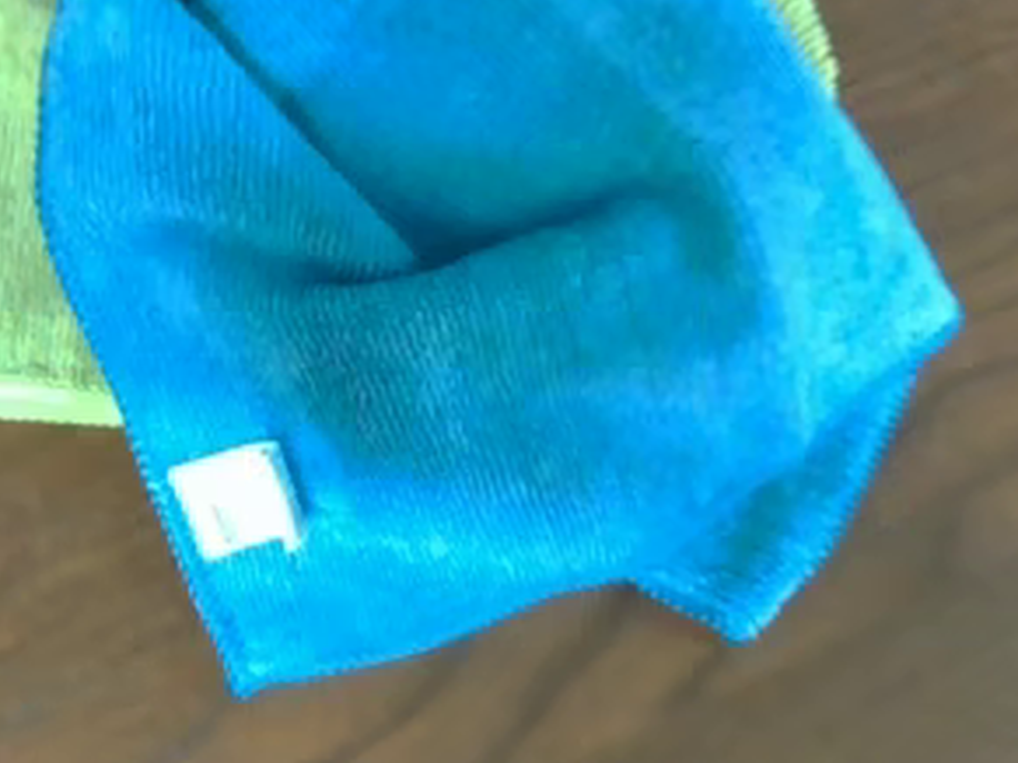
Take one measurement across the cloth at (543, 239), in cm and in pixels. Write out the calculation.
True size ≈ 17.2 cm
Edge pixels: (67, 291), (898, 202)
Apparent size = sqrt((898 - 67)^2 + (291 - 202)^2) = 836 px
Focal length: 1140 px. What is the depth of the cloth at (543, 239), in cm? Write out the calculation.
Depth = focal length * true size / apparent size = 1140 * 17.2 / 836 = 23.5 cm
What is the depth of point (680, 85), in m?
0.224
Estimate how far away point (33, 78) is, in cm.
24.0
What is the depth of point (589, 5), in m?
0.225
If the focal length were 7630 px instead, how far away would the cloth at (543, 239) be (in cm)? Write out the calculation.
Depth = focal length * true size / apparent size = 7630 * 17.2 / 836 = 157.0 cm
